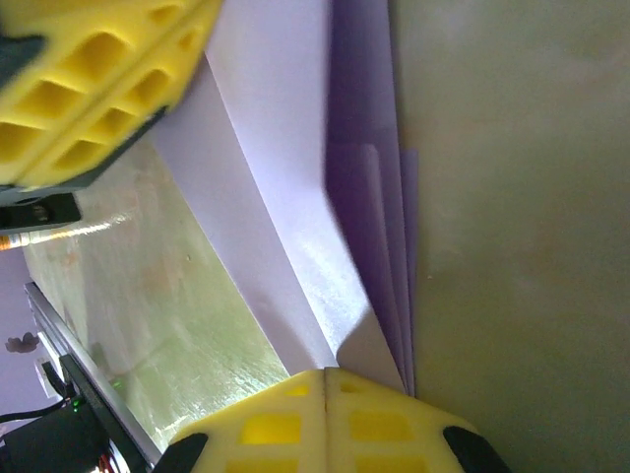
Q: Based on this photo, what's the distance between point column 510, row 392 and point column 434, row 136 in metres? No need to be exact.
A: ~0.04 m
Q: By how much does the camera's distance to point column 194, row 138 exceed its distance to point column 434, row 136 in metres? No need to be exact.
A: ~0.05 m
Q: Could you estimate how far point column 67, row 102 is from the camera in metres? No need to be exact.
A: ~0.07 m
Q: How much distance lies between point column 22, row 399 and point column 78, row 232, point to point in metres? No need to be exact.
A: ~0.51 m
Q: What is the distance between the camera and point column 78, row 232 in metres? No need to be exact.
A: ~0.24 m
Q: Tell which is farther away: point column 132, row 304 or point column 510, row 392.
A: Point column 132, row 304
